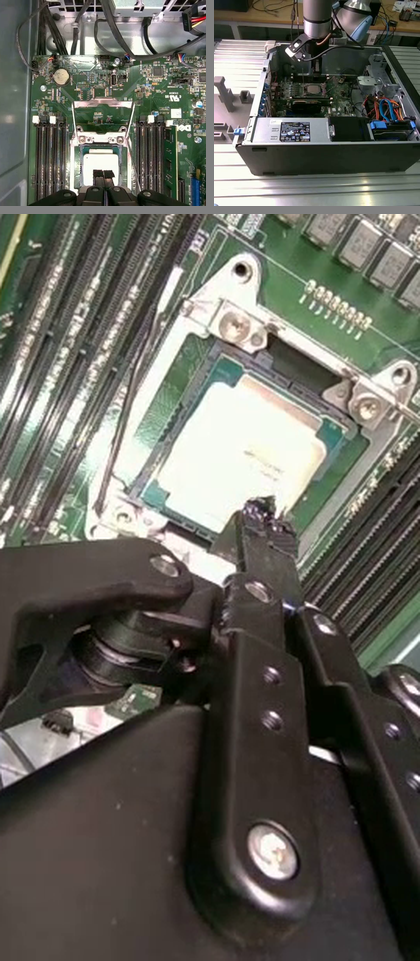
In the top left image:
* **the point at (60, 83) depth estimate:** 8.3 inches.
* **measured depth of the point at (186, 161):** 8.5 inches.
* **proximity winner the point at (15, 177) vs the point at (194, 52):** The point at (15, 177).
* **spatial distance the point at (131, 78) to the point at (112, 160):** 4.1 inches.
